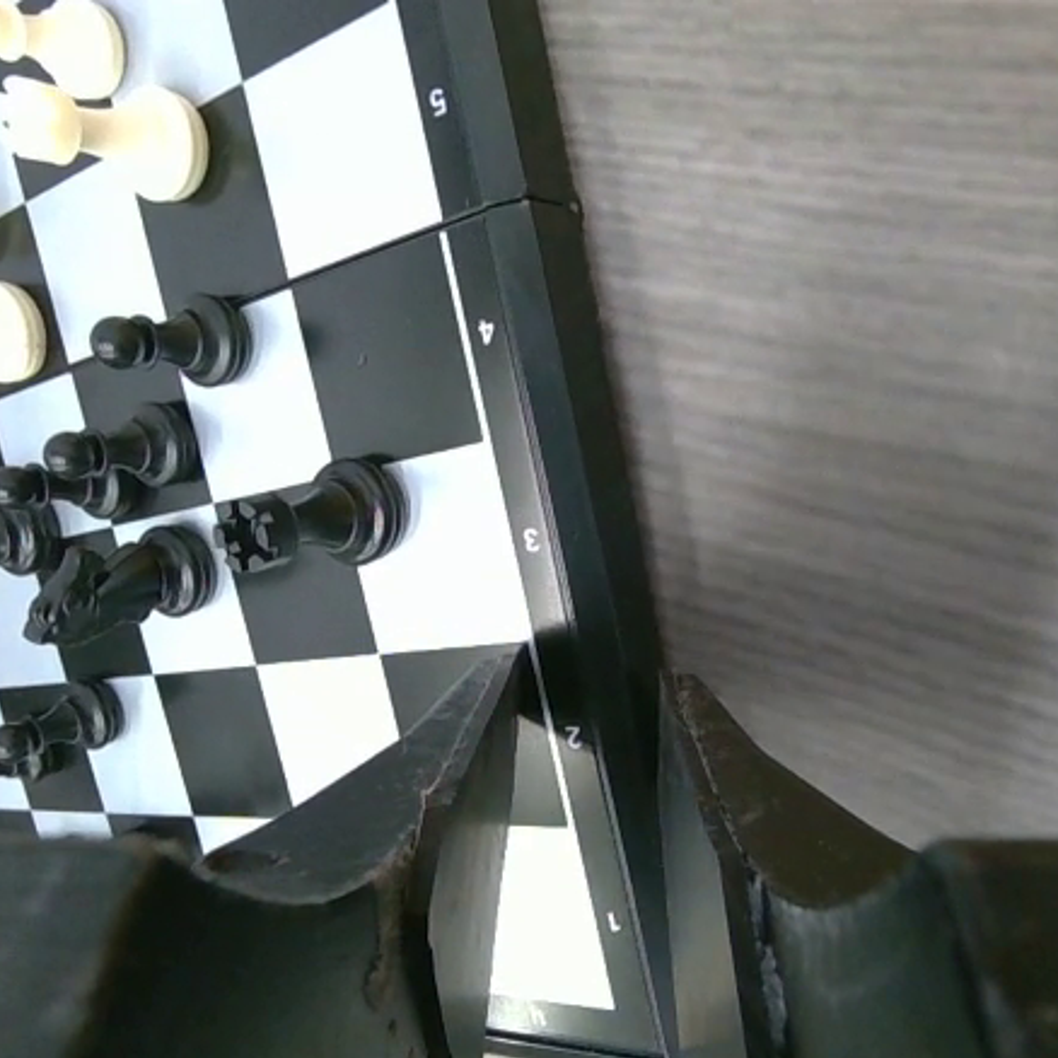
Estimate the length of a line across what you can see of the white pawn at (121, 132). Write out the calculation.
True span ≈ 3.4 cm
Edges: (3, 92), (206, 161)
Apparent span = √((206 − 3)² + (161 − 92)²) = 214 px
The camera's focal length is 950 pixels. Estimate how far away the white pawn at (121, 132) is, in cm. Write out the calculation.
Depth = focal length × true span ÷ apparent span = 950 × 3.4 ÷ 214 = 15.1 cm
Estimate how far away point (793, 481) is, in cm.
13.9
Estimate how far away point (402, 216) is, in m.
0.141
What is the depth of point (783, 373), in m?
0.136
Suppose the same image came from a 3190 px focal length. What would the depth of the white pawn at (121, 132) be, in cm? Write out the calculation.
Depth = focal length × true span ÷ apparent span = 3190 × 3.4 ÷ 214 = 50.7 cm
